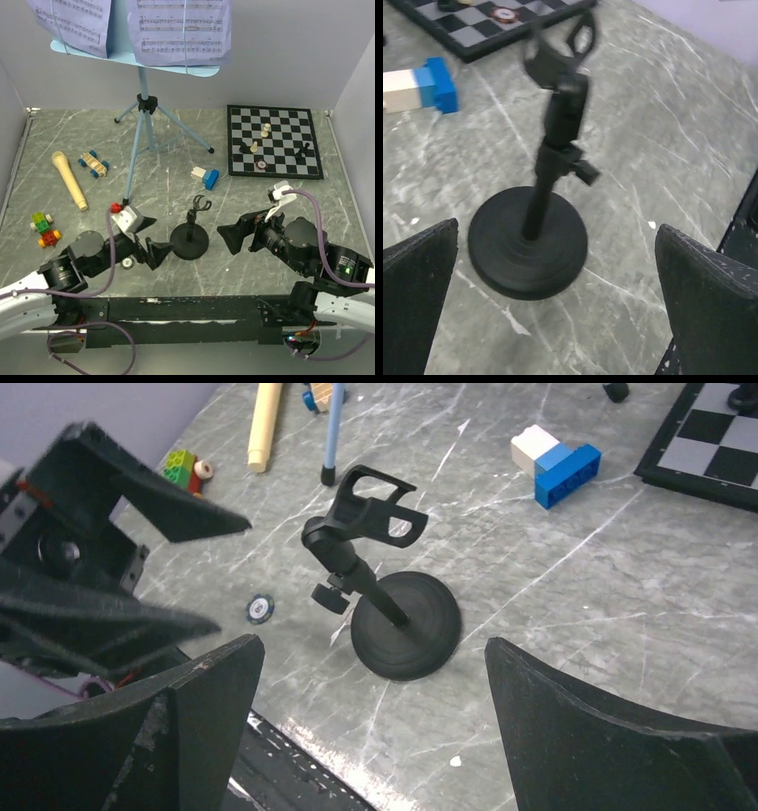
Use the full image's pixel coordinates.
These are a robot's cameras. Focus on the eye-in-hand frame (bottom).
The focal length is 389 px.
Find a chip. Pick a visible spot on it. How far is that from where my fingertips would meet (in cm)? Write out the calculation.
Where the fingertips would meet: pixel (370, 644), depth ≈ 14.9 cm
Chip: pixel (259, 608), depth ≈ 47.4 cm
Ahead = object depth − fingertip depth = 47.4 − 14.9 = 32.5 cm
Right of the fingertips ≈ -14.9 cm
Down from the fingertips ≈ -0.3 cm
Distance = √(ahead² + right² + down²) = √(32.5² + (-14.9)² + (-0.3)²) = 35.8 cm
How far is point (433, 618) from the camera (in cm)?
38.2
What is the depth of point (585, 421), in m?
0.426
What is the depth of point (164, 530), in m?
0.306
